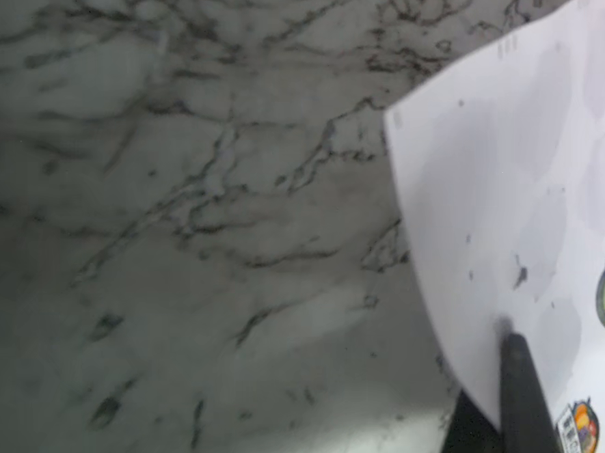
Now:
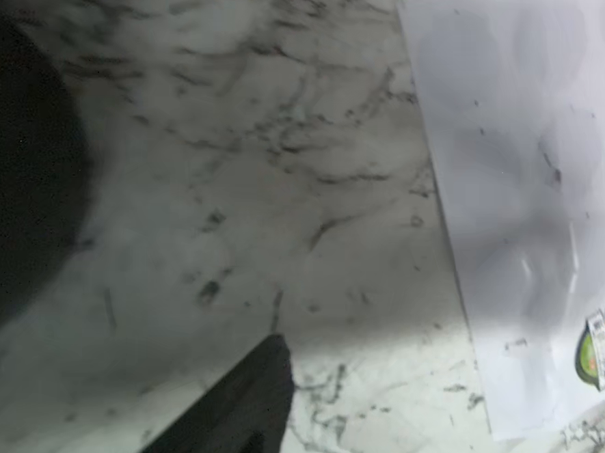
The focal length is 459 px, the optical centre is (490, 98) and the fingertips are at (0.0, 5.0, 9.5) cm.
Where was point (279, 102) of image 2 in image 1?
[187, 172]
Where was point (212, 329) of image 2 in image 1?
out of view
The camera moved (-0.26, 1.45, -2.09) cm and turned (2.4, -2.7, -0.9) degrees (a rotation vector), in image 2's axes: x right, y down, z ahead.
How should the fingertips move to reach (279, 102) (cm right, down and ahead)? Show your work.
In image 1: (187, 172)
Lens distortion: small
Corrected for the turn = (187, 172) rotated by (-2.4, 2.7, 0.9) degrees = (214, 185)
Parallax in y = 185 - 102 = 83 px
Pixels from centre = 185 - 98 = 87 px
Depth = (focal length × move down - pixels from centre × move ahead) / parallax = (459 × 1.45 - 87 × (-2.09)) / 83 = (665.55 - (-181.83)) / 83 = 847.38 / 83 = 10.2 cm
Right of the camera = (x - centre x) × depth / focal length = (279 - 490) × 10.2 / 459 = -4.7 cm
Down from the camera = (y - centre y) × depth / focal length = (102 - 98) × 10.2 / 459 = 0.1 cm
Offset = (right, down, depth) - fingertips = (-4.7, 0.1, 10.2) - (0.0, 5.0, 9.5) = (-4.7, -4.9, 0.7) cm
Would closing now pinch that exact spot? no
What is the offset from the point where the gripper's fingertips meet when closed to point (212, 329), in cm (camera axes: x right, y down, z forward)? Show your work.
In image 1: out of view, so can't triangulate
Depth ≈ 10.8 cm
Right of the camera ≈ -6.6 cm
Down from the camera ≈ 5.1 cm
Offset = (right, down, depth) - fingertips = (-6.6, 5.1, 10.8) - (0.0, 5.0, 9.5) = (-6.6, 0.1, 1.3) cm
Would closing now pinch that exact spot? no
